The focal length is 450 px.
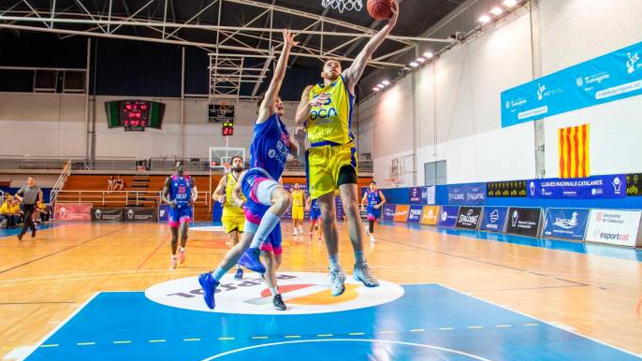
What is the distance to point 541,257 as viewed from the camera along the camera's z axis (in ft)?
30.4

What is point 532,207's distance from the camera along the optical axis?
15.7 metres

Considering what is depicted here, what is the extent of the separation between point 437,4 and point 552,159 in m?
9.20

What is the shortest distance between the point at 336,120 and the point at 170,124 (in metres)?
30.6

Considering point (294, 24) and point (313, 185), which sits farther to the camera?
point (294, 24)

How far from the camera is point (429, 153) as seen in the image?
2320 centimetres

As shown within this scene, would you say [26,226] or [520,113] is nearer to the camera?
[26,226]

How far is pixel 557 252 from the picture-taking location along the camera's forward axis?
10181mm

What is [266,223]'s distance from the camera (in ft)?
12.7

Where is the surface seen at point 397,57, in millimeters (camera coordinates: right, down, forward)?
(4430, -7151, 26524)

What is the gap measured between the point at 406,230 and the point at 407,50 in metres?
11.5

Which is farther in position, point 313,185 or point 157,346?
point 313,185

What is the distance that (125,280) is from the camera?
634 cm

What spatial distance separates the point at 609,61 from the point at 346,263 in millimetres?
10137

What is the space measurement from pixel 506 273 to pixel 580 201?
28.2ft

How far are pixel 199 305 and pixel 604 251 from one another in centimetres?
995

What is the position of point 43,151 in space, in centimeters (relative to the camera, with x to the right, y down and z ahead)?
(-1929, -205, 3137)

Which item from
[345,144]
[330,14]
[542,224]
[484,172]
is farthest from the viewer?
[330,14]

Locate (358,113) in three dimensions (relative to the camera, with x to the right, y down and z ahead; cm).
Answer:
(283, -500, 3404)

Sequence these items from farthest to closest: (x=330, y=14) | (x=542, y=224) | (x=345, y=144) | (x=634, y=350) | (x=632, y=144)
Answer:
(x=330, y=14) → (x=542, y=224) → (x=632, y=144) → (x=345, y=144) → (x=634, y=350)

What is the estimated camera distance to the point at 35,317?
4.16 m

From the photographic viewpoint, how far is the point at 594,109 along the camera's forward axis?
13.5m

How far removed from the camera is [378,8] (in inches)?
170
